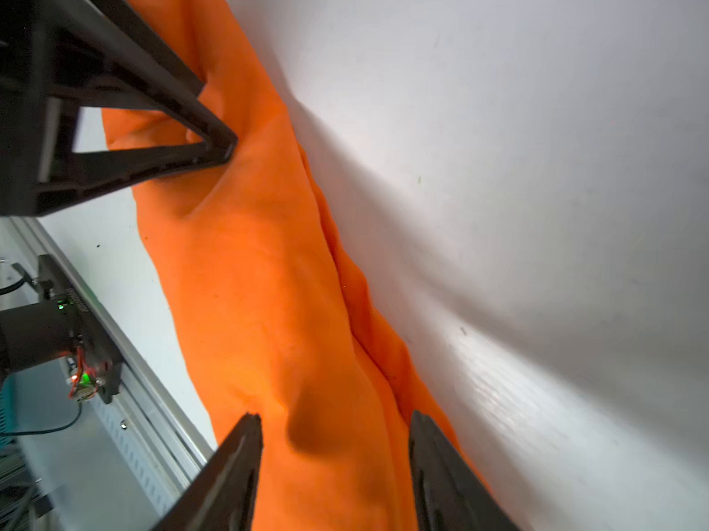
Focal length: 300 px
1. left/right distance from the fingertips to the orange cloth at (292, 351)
1.4 cm to the left
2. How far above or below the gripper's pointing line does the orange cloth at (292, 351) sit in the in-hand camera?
0.8 cm up
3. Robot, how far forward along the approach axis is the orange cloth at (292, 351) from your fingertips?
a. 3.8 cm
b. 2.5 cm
b
